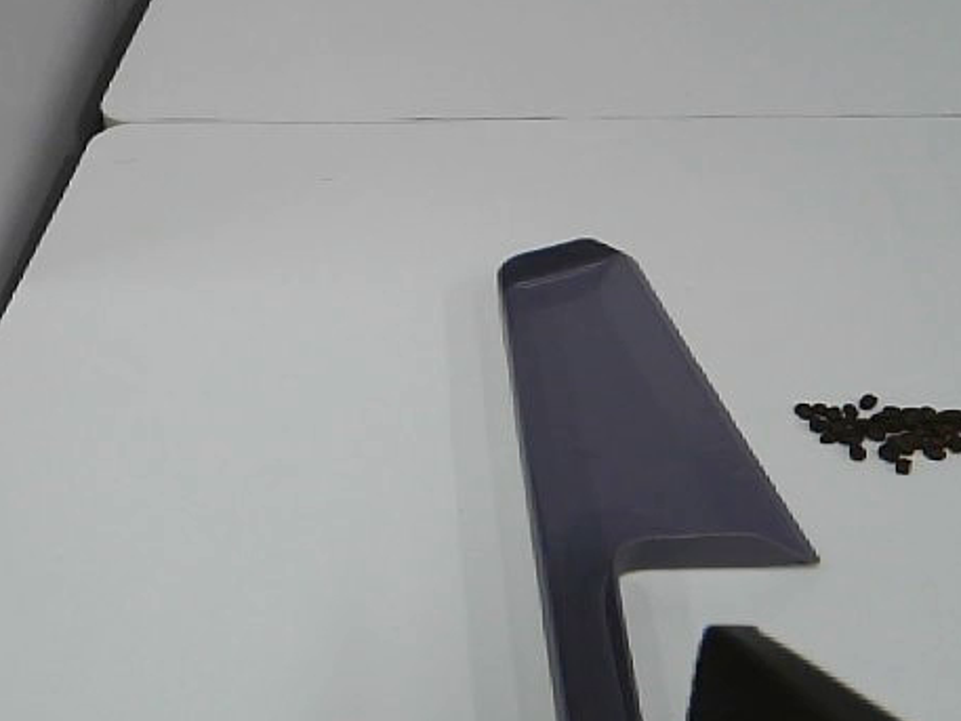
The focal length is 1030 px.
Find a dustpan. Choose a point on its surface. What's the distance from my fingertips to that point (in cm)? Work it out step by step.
Where the fingertips would meet: pixel (327, 702), depth: about 12.1 cm
Dustpan: pixel (638, 423), depth: about 47.7 cm
Ahead = object depth - fingertip depth = 47.7 - 12.1 = 35.6 cm
Right of the fingertips: about 14.2 cm
Down from the fingertips: about -3.4 cm
Distance = sqrt(ahead^2 + right^2 + down^2) = sqrt(35.6^2 + 14.2^2 + (-3.4)^2) = 38.5 cm
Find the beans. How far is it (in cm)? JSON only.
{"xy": [907, 434], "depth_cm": 46.5}
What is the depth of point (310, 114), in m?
0.678
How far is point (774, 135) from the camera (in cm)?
63.0
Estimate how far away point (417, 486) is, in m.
0.466
